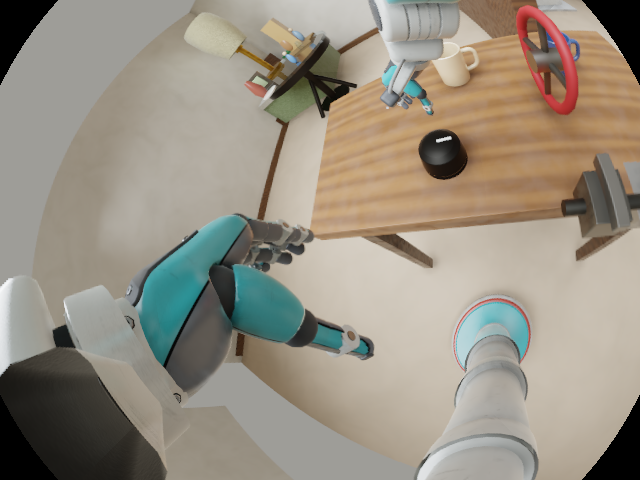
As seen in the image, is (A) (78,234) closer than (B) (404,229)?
No

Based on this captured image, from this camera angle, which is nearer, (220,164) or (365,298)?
(365,298)

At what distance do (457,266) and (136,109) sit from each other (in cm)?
315.9

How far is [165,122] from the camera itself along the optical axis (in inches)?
66.05

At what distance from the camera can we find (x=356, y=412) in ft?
3.496

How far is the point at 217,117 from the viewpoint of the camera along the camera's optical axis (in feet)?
7.000

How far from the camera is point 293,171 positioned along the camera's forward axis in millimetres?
2363

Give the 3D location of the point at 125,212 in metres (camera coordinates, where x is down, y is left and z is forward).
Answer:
(-0.262, 1.855, 1.434)

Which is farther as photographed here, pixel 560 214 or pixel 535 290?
pixel 535 290

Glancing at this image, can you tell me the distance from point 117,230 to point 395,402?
2591 millimetres

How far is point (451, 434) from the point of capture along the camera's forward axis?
0.348 feet

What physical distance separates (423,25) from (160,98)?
2838 mm

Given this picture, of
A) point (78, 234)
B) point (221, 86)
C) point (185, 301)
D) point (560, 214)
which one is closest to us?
point (185, 301)

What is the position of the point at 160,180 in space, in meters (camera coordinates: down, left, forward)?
(-0.605, 1.622, 1.697)

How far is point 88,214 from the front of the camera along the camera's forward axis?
3.727ft

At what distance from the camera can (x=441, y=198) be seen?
0.324 m

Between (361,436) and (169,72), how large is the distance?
4036mm

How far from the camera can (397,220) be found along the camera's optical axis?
380 mm

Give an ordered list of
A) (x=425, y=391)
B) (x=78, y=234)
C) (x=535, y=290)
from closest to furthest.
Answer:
(x=535, y=290), (x=425, y=391), (x=78, y=234)

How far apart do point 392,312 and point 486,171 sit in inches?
40.76

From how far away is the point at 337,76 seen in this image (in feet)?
7.719

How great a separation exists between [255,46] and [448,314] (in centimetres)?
434.6

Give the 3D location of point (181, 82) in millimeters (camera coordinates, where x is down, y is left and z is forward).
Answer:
(-1942, 1708, 1736)
